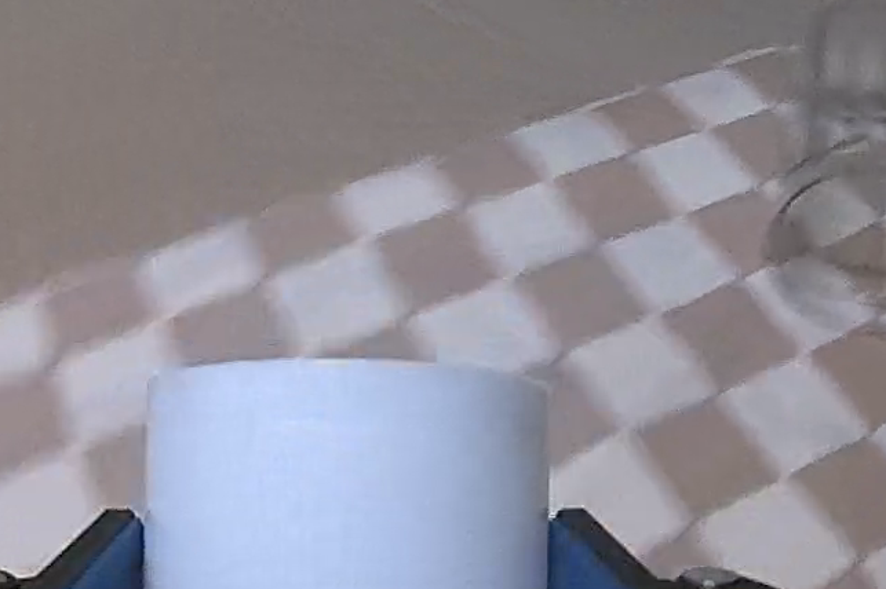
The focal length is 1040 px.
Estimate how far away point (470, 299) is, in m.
0.366
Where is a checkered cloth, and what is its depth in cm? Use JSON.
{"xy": [590, 253], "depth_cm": 37.8}
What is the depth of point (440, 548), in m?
0.124
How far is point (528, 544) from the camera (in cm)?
13.2
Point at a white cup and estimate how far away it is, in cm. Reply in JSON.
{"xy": [345, 547], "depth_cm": 12.3}
